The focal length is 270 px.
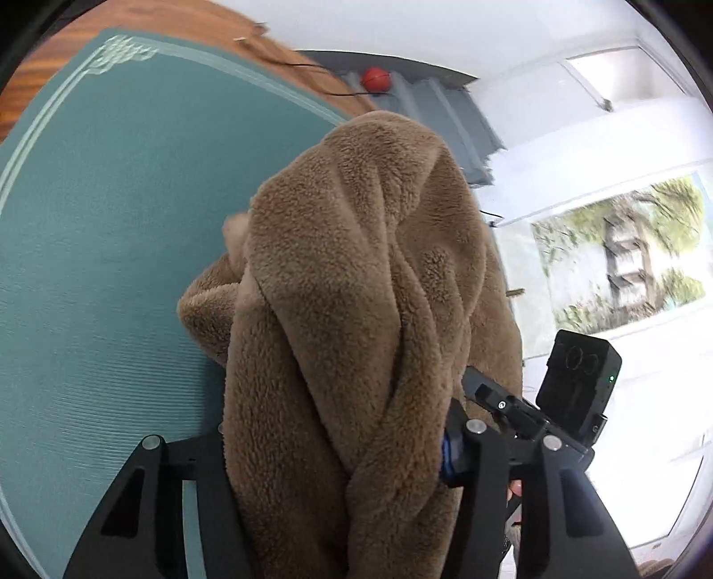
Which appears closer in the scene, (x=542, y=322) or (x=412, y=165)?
(x=412, y=165)

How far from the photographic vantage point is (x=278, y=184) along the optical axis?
8.2cm

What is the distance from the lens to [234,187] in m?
0.219

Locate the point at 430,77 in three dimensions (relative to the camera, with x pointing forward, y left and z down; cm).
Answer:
(148.5, -60.2, -170.6)

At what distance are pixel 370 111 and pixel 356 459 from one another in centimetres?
58.9

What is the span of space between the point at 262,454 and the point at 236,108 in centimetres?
32.7

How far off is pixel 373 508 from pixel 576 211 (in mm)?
1689

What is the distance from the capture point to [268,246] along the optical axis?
3.02 inches

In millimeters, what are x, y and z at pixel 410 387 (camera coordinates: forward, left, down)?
(75, -17, 24)

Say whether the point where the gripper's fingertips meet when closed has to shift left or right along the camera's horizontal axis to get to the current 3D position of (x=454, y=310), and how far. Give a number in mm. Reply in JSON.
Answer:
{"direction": "right", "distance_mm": 39}

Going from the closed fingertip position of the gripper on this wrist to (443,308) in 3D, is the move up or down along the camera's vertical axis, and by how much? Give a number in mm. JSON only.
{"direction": "up", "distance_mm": 33}

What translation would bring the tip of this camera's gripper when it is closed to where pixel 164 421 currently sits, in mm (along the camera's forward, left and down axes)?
(9, 124, 44)

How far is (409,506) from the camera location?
64 mm

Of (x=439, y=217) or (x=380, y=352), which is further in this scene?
(x=439, y=217)

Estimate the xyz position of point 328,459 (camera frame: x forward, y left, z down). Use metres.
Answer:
(0.072, 0.007, 0.047)

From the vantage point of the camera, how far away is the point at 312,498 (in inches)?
2.69

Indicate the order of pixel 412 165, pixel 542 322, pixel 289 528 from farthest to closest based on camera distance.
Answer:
pixel 542 322 > pixel 412 165 > pixel 289 528

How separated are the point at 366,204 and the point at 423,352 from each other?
0.049m

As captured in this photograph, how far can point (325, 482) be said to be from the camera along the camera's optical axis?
7.1 cm

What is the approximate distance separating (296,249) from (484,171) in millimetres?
1699

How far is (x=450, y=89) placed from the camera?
5.251ft

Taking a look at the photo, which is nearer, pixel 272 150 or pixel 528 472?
pixel 528 472

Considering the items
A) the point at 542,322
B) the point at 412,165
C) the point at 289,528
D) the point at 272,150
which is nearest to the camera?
the point at 289,528

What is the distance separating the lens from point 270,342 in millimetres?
72

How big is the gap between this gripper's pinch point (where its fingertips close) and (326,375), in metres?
0.061

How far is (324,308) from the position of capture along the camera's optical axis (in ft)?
0.237

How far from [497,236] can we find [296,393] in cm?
166.2
